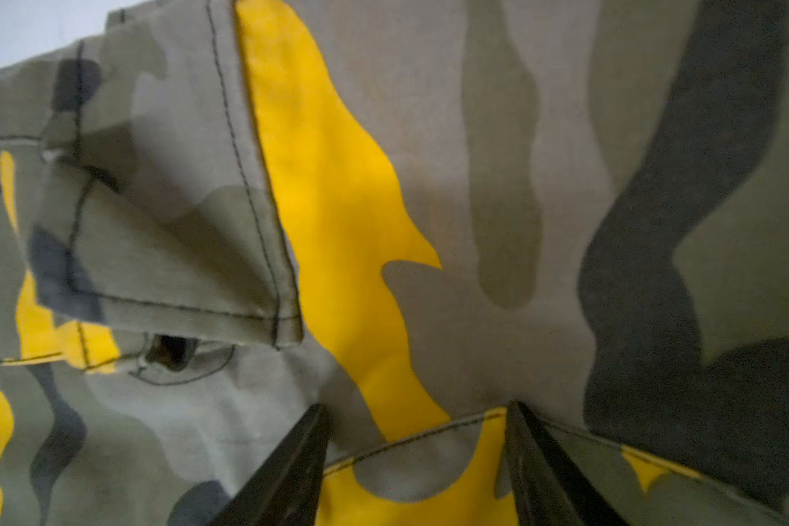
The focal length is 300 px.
- the trousers located at (488, 174) depth along approach from the fingertips: 23 mm
- the trousers located at (488, 174) above/below tool axis (wrist cam): up: 67 mm
- the trousers located at (488, 174) sideways distance from gripper: right: 22 mm
